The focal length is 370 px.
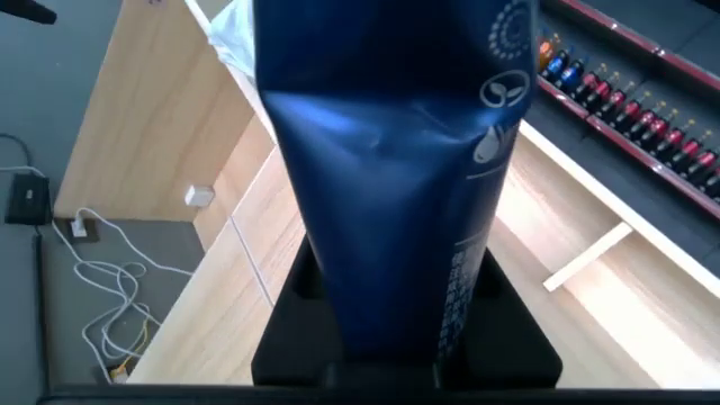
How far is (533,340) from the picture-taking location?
0.231 feet

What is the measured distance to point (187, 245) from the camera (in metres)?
1.58

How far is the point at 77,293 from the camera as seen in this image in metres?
1.21

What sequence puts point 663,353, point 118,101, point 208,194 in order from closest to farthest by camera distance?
1. point 663,353
2. point 118,101
3. point 208,194

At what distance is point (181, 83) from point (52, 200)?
2.263 feet

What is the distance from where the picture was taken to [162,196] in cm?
149.2

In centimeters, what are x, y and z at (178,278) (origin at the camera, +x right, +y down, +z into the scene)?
(-70.9, 29.4, 143.4)

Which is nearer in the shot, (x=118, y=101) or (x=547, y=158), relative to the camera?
(x=547, y=158)

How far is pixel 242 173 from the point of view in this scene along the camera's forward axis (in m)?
1.46

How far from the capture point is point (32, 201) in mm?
1303

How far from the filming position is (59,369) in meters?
1.04

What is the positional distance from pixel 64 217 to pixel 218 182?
1.820 feet

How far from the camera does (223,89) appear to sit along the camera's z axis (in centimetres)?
128.4

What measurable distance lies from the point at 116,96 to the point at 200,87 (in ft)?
0.82

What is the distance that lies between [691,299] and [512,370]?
0.69m

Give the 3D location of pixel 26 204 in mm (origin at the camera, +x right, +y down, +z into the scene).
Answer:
(-1175, 3, 1289)

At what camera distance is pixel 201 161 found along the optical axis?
57.65 inches

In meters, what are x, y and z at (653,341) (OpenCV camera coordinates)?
(0.461, 0.218, 0.583)

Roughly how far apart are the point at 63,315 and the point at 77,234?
0.33 meters

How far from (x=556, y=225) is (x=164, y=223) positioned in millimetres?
1517

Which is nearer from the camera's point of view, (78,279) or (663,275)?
(663,275)

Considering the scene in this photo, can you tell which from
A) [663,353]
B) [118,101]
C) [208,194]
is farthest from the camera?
[208,194]

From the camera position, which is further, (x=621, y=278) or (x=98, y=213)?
(x=98, y=213)
